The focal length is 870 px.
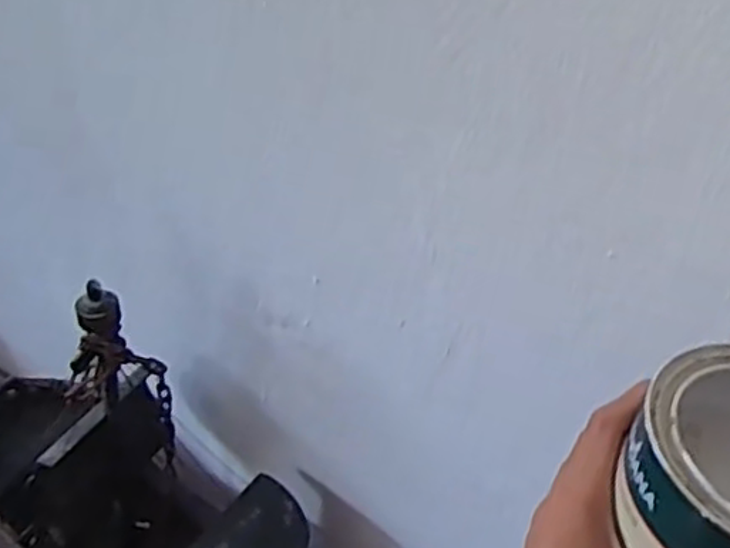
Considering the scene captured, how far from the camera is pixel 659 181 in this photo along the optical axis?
515mm

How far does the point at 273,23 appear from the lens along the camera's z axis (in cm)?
61.6

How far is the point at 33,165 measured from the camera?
3.565 feet

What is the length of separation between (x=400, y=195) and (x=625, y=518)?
0.308 m

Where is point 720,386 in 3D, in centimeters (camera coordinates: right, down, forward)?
(17.4, 5.5, 43.8)

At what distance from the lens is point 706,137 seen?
0.485m

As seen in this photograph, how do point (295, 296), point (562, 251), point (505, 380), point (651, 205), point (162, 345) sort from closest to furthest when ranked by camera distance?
point (651, 205), point (562, 251), point (505, 380), point (295, 296), point (162, 345)

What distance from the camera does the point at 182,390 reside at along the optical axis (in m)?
1.005

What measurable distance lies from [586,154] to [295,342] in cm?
38.2

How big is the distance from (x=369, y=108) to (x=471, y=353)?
21.1 cm

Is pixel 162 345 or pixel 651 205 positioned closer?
pixel 651 205

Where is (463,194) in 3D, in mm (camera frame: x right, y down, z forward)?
(67, -56, 603)

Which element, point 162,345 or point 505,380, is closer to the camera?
point 505,380

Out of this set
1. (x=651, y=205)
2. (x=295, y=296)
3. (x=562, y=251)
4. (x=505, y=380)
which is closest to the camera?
(x=651, y=205)

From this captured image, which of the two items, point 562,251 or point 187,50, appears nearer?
point 562,251

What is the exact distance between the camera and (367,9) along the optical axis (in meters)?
0.560

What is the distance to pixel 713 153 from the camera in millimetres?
489

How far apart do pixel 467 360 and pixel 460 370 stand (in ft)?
0.057

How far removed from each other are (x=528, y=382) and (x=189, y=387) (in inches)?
18.62

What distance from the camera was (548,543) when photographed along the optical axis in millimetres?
397

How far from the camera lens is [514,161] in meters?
0.564

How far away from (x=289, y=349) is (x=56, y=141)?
43.1 centimetres

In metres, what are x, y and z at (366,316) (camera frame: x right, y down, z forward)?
(0.000, 0.035, 0.736)
